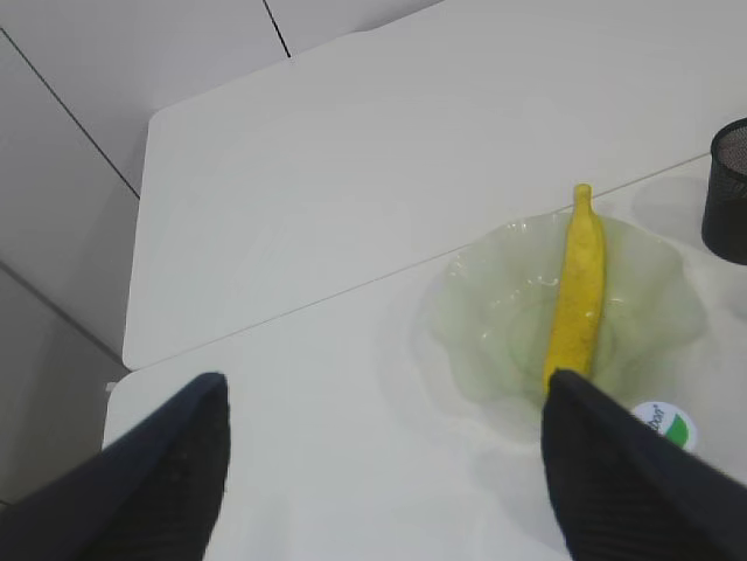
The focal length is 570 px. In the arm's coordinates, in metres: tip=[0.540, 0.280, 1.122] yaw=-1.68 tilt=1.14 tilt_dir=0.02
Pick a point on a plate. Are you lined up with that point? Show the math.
Plate: pixel (490, 339)
Where the gripper would land, going straight down: below the picture
Offset right in the picture: about 0.012 m
Offset up in the picture: about 0.259 m
Picture right, in the arm's axes = (cos(yaw), sin(yaw)) = (cos(-1.68), sin(-1.68)) = (-0.109, -0.994)
Picture up, in the arm's axes = (-sin(yaw), cos(yaw)) = (0.994, -0.109)
Move = offset right * picture right + offset up * picture up = 0.012 * (-0.109, -0.994) + 0.259 * (0.994, -0.109) = (0.256, -0.040) m
Target = tip + move = (0.540, 0.280) + (0.256, -0.040) = (0.796, 0.240) m
Distance to move = sqrt(0.256^2 + (-0.040)^2) = 0.259 m
Lined up (within 0.02 m)? 0.259 >= 0.02, so no
